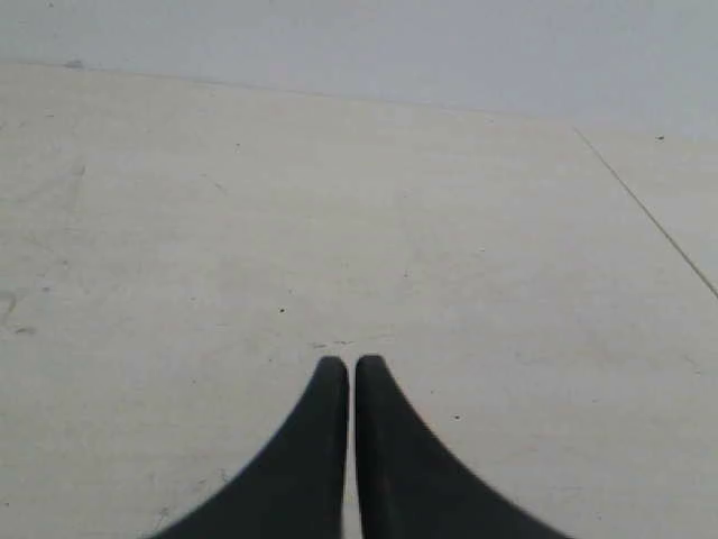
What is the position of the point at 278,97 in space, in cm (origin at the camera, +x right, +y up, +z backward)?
(-8.8, 16.7, -62.2)

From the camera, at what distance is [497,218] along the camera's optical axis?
0.48m

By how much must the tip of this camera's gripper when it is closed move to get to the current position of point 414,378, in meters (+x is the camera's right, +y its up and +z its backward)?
(0.035, -0.047, -0.209)

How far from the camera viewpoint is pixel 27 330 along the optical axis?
12.59 inches

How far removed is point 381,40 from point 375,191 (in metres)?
0.21

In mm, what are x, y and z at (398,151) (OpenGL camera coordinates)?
(42, 96, -559)

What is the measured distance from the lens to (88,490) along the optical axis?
0.25 meters

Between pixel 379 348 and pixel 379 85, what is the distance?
38.5 centimetres

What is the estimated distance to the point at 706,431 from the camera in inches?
12.94

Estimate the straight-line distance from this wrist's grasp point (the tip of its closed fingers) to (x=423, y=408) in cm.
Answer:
20.6

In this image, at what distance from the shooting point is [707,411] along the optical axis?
1.121ft

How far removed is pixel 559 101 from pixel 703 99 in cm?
17.5

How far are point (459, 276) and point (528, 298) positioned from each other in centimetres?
5.2

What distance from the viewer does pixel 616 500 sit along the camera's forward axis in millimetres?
285

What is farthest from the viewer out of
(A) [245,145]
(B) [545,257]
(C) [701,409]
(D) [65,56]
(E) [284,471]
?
(D) [65,56]

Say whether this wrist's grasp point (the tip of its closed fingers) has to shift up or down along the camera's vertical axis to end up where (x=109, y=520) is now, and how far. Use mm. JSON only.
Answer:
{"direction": "down", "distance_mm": 88}

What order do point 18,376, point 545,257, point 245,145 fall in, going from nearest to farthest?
point 18,376
point 545,257
point 245,145

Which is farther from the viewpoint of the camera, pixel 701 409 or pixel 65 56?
pixel 65 56

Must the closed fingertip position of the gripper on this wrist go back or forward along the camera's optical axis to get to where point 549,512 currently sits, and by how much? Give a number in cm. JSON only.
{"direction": "forward", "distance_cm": 15.4}

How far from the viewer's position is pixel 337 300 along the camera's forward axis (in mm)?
373

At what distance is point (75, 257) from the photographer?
373 mm

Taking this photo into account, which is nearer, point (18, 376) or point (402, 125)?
point (18, 376)

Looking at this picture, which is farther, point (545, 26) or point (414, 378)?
point (545, 26)

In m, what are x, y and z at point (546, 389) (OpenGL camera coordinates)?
(0.115, -0.086, -0.337)

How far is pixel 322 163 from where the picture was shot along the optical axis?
519 mm

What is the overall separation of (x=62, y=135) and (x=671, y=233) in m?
0.55

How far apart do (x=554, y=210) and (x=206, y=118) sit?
13.75 inches
